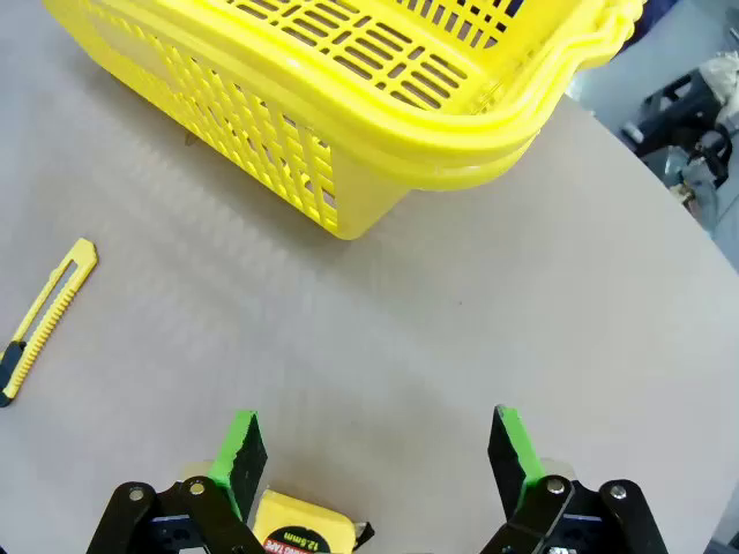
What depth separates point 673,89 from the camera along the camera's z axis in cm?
141.1

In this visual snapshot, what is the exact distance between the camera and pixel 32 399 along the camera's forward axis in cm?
21.5

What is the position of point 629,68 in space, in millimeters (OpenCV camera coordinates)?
(1298, -1091, 1607)

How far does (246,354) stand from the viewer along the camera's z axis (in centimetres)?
24.4

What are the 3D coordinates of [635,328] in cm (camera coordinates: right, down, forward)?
(21.1, 3.3, 28.6)

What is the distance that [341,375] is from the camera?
0.250 m

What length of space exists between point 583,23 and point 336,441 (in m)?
0.240

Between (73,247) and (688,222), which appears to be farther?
(688,222)

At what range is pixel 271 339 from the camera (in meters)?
0.248

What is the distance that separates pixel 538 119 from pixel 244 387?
22.0 centimetres

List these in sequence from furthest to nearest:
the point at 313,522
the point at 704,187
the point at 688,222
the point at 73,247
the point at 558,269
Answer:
the point at 704,187
the point at 688,222
the point at 558,269
the point at 73,247
the point at 313,522

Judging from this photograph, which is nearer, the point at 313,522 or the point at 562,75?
the point at 562,75

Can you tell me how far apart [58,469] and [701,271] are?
0.554m

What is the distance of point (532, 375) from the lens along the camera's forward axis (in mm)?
267

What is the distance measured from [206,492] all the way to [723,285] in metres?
0.456

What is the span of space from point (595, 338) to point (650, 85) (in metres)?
2.114

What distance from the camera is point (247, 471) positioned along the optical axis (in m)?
0.112

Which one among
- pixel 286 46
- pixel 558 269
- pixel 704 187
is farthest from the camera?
pixel 704 187

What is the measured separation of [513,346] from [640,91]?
2.051 metres

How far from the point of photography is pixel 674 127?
1.290 metres

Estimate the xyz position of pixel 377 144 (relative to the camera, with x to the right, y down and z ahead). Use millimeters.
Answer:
(1, -27, 75)

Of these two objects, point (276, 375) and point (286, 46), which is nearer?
point (286, 46)

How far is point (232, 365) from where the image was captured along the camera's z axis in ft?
0.794
